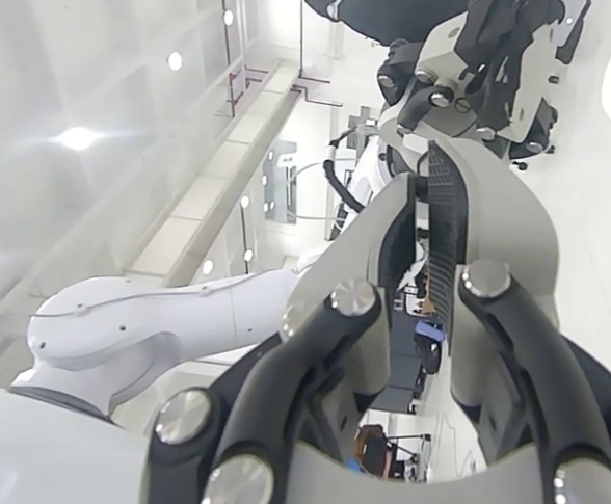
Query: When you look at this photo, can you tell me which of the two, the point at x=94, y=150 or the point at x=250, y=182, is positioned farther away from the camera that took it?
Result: point at x=250, y=182
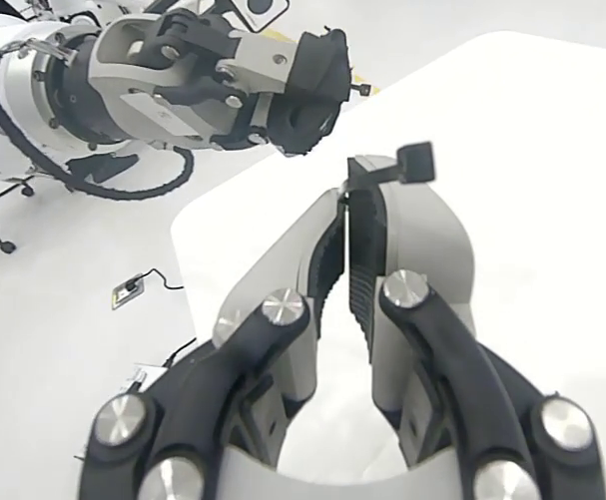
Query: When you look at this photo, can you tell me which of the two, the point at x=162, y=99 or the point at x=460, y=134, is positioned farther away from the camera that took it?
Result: point at x=460, y=134
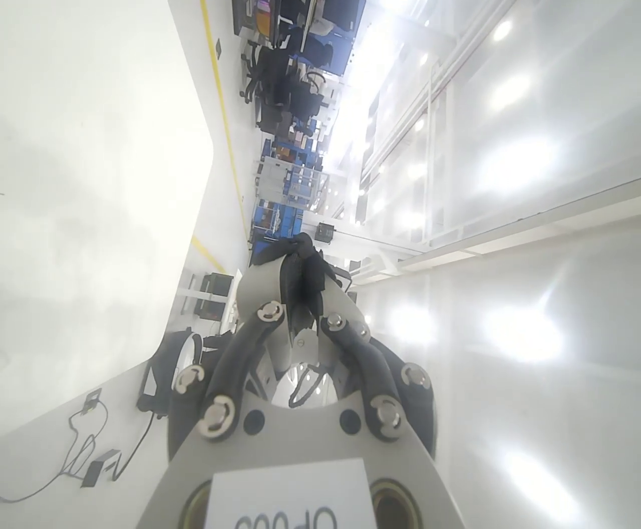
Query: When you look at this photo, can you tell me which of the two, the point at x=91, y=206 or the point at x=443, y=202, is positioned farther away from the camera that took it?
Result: point at x=443, y=202
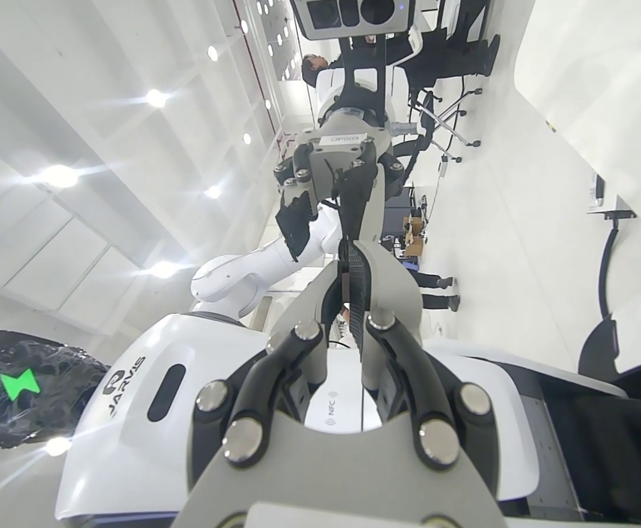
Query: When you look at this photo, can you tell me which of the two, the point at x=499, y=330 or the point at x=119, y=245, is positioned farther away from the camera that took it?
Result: point at x=119, y=245
